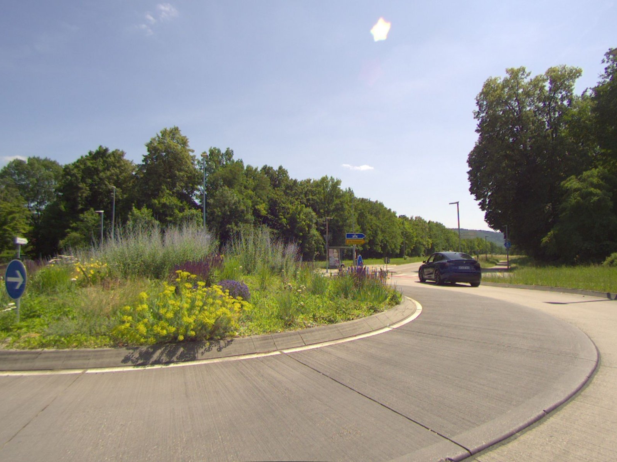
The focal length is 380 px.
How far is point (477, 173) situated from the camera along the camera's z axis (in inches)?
1771

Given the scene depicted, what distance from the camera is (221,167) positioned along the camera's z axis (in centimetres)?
5175

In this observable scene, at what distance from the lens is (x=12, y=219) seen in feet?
147

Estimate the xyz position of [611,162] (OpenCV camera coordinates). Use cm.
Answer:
(3521, -764, 4614)

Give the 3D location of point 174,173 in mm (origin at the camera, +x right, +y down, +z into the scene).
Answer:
(-17727, -7246, 49323)

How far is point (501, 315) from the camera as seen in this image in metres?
7.97

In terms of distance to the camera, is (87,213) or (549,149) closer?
(549,149)

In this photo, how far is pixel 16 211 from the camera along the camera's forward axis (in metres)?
46.1

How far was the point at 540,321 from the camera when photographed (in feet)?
24.3

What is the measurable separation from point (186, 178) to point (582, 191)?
43.7 m

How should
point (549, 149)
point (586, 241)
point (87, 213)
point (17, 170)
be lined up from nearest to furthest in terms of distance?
point (586, 241), point (549, 149), point (87, 213), point (17, 170)

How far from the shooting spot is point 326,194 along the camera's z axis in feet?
231

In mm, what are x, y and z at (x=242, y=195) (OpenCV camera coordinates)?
(-9477, -4862, 53947)

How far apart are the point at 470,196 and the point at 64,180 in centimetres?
5367

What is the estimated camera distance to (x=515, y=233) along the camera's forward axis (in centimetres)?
4608

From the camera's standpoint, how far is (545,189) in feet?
144

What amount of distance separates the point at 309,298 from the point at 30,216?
238 ft

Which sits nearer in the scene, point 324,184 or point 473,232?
point 473,232

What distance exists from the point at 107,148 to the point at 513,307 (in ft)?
198

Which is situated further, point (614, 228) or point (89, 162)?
point (89, 162)

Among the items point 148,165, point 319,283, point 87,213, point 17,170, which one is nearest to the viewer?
point 319,283

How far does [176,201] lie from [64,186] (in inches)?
710

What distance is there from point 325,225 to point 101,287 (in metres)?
64.4
